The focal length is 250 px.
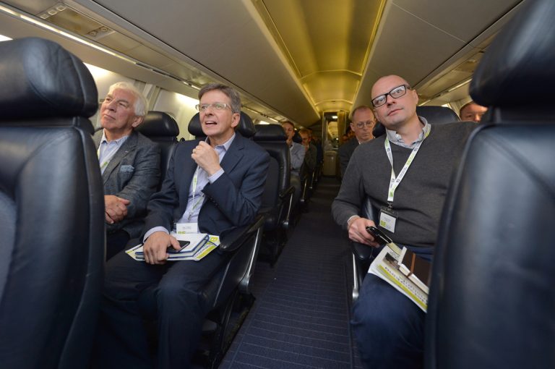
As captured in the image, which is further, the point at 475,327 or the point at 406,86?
the point at 406,86

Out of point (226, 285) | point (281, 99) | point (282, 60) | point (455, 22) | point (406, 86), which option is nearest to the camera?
point (226, 285)

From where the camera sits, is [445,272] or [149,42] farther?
[149,42]

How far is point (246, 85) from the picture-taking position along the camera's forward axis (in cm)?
543

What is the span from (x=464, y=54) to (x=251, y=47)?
121 inches

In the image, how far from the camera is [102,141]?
225 cm

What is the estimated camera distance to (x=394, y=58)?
4.37 m

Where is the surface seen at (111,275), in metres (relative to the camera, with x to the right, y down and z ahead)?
(-0.94, 0.51, 1.40)

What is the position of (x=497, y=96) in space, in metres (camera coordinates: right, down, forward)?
(0.42, -0.17, 0.47)

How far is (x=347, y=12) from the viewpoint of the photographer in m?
5.36

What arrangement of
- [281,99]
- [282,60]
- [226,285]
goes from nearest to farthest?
[226,285] → [282,60] → [281,99]

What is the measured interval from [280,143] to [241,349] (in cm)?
239

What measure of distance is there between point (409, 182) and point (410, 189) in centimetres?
5

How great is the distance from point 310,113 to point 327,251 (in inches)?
402

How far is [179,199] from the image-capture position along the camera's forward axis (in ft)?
5.92

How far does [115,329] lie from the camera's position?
4.32 ft

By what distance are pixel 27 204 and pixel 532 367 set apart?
1.15 meters

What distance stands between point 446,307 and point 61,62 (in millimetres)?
1067

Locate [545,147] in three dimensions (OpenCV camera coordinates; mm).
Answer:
(496, -67, 457)

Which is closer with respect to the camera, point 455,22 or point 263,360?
point 263,360

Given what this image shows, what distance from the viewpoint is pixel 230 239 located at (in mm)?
1405

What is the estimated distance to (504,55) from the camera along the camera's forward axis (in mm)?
438

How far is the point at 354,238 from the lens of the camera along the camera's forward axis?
151cm
